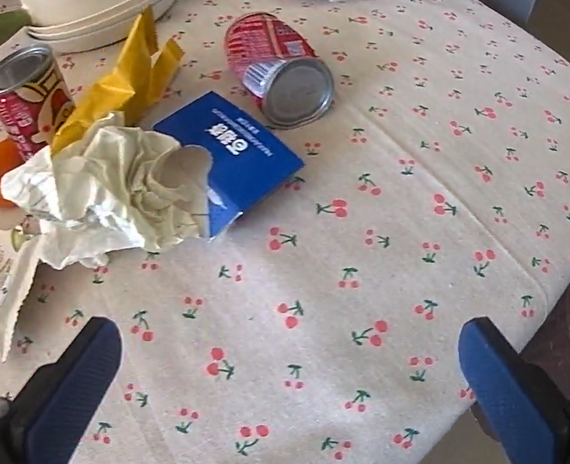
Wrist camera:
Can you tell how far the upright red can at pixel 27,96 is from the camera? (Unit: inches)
7.5
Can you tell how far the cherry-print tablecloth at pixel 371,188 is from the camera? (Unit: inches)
9.2
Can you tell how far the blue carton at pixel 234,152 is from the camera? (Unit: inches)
8.6
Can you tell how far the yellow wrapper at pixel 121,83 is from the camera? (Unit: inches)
8.5
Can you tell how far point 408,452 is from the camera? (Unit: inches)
6.4
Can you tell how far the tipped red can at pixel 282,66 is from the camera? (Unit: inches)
8.8
